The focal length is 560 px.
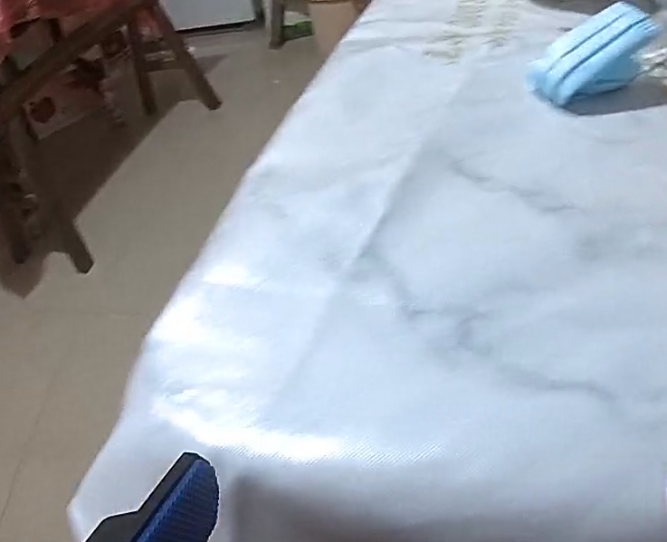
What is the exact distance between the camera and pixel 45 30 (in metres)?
1.39

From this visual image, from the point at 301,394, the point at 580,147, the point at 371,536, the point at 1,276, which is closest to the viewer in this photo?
the point at 371,536

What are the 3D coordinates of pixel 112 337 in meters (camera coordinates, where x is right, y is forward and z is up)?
(-0.501, 1.179, -0.139)

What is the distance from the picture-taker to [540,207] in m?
0.20

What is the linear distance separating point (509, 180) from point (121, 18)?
1.58m

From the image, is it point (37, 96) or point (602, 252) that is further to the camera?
point (37, 96)

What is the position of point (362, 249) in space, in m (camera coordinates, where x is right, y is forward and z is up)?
(0.010, 0.203, 0.008)

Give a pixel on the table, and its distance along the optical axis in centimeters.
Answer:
[444, 309], 17.6 centimeters

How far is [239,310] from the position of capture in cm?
19.1

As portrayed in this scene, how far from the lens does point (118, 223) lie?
1469 millimetres

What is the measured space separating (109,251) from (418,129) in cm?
129.7

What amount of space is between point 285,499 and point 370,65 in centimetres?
25.1

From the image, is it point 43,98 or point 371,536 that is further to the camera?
point 43,98

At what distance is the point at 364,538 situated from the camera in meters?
0.14

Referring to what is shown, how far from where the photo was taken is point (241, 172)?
1.53 m

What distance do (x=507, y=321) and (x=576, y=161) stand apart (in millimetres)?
97

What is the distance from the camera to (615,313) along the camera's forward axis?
0.16 m

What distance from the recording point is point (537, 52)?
0.30m
